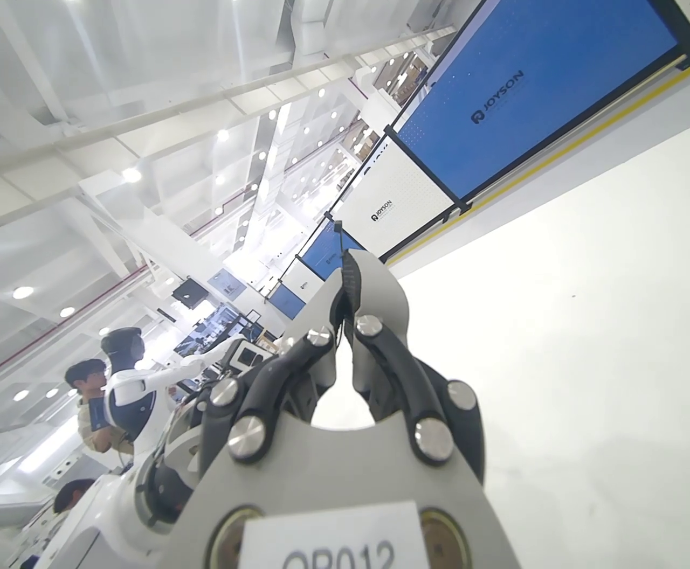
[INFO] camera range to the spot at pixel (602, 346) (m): 0.2
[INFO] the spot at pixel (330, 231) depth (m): 3.5
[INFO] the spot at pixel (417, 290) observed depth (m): 0.6
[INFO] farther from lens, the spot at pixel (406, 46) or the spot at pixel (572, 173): spot at pixel (406, 46)
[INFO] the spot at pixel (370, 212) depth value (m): 3.0
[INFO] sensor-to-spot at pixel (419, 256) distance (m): 2.5
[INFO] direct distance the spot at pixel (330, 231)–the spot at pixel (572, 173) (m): 2.6
